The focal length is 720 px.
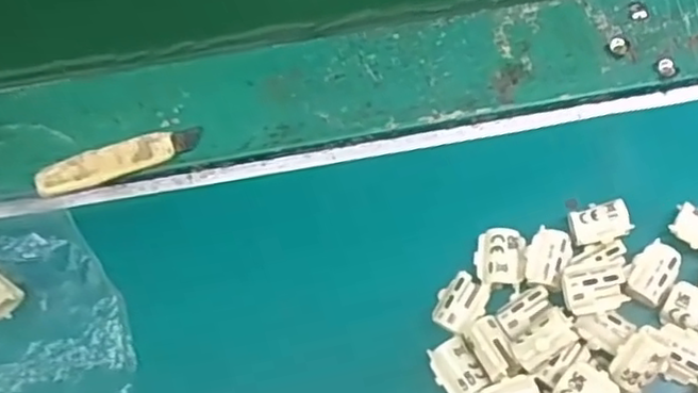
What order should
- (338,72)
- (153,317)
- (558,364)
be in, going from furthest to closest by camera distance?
(338,72)
(153,317)
(558,364)

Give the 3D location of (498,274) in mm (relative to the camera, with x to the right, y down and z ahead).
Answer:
(56, 29, 260)

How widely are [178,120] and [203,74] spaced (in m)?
0.024

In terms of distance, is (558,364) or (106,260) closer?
(558,364)

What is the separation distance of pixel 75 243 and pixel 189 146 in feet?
0.184

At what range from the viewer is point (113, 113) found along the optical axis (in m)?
0.329

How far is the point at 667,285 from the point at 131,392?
0.198 m

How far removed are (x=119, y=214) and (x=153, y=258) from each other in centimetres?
2.0

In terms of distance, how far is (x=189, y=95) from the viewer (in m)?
0.325

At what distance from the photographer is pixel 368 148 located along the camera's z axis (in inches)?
11.99

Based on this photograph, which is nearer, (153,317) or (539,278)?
(539,278)

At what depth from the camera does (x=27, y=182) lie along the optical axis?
0.318m

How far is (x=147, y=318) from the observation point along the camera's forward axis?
286mm

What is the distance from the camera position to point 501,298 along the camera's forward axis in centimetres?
26.5

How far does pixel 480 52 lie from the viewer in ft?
0.999

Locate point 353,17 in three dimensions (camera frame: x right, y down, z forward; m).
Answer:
(0.006, -0.077, 0.330)

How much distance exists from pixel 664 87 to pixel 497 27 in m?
0.076

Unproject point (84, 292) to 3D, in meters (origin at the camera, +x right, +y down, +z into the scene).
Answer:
(-0.092, 0.037, 0.293)

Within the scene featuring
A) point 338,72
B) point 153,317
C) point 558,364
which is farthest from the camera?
point 338,72

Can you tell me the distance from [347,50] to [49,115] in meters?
0.122

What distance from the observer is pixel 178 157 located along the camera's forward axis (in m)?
0.314

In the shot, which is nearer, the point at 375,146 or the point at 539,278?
the point at 539,278

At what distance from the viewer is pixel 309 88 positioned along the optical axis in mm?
315
